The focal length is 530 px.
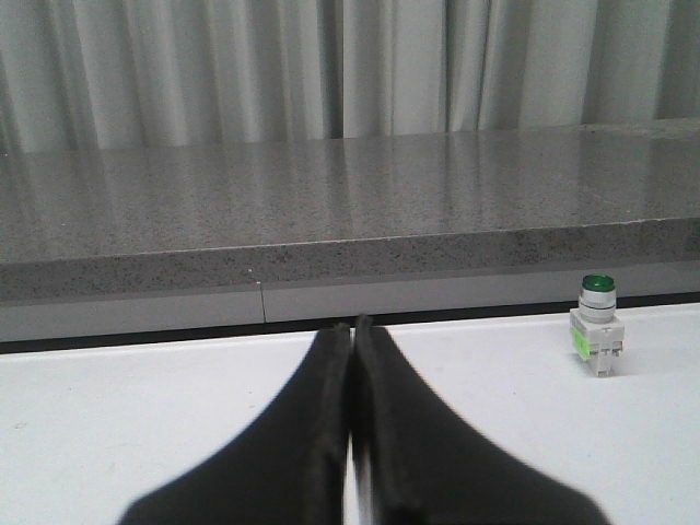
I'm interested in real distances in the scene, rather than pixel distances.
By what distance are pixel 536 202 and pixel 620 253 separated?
106 millimetres

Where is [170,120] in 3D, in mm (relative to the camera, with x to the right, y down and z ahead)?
(-372, -242, 1110)

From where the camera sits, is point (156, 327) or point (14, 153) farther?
point (14, 153)

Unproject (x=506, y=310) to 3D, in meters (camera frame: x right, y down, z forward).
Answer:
(0.162, 0.074, 0.557)

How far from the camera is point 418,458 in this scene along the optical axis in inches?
2.68

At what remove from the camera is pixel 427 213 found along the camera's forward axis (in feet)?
1.914

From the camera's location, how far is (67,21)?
1037 millimetres

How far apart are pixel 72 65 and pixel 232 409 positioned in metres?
0.918

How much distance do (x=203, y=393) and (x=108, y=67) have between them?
0.846 m

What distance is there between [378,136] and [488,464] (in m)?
1.111

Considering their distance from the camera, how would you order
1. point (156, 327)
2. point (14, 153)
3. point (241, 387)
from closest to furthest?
point (241, 387), point (156, 327), point (14, 153)

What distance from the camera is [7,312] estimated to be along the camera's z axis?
20.41 inches

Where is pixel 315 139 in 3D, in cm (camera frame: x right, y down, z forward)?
(-7.5, -20.9, 113.4)

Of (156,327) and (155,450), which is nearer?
(155,450)

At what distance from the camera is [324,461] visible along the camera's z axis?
70 millimetres

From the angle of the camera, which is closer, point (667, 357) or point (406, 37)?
point (667, 357)

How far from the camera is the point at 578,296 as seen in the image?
0.553 meters

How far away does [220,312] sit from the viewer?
540 mm

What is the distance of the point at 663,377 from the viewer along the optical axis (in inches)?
17.43

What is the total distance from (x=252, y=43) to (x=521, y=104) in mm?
586

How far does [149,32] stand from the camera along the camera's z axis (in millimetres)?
1053

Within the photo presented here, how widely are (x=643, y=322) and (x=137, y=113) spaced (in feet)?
3.279

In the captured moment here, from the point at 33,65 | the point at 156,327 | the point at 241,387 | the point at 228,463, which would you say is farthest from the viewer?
the point at 33,65
